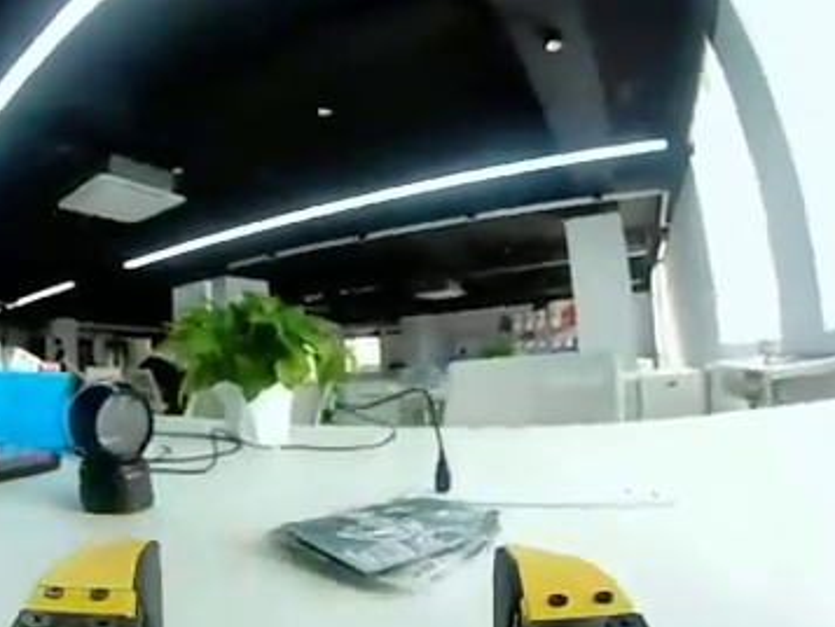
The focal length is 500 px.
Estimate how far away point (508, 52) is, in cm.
254.8
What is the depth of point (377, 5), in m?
2.248
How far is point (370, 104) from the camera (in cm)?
311.5
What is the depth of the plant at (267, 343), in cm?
100.3
